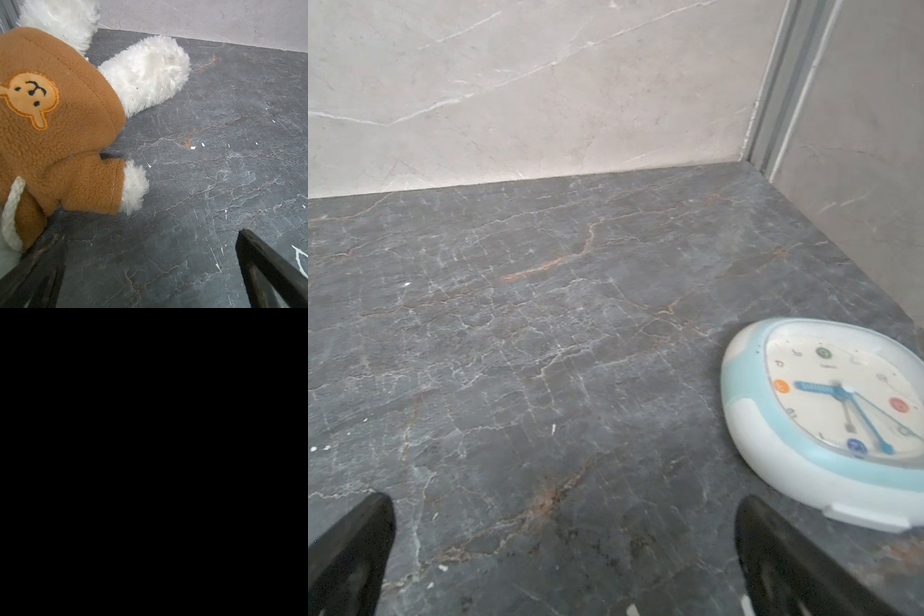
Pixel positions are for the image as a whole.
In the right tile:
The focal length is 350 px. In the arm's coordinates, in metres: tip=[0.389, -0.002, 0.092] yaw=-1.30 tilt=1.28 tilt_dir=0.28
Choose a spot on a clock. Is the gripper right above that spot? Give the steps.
Clock: at (850, 420)
Going straight down, the gripper lands at: (568, 582)
Offset right in the picture ≈ 0.133 m
Offset up in the picture ≈ 0.050 m
Picture right, in the arm's axes = (cos(yaw), sin(yaw)) = (cos(-1.30), sin(-1.30)) = (0.267, -0.964)
Picture up, in the arm's axes = (-sin(yaw), cos(yaw)) = (0.964, 0.267)
Move = offset right · picture right + offset up · picture up = 0.133 · (0.267, -0.964) + 0.050 · (0.964, 0.267) = (0.084, -0.115) m
Target = tip + move = (0.389, -0.002) + (0.084, -0.115) = (0.473, -0.117) m
Length of the move = √(0.084² + (-0.115)²) = 0.142 m
Lined up (within 0.02 m)? 0.142 ≥ 0.02, so no
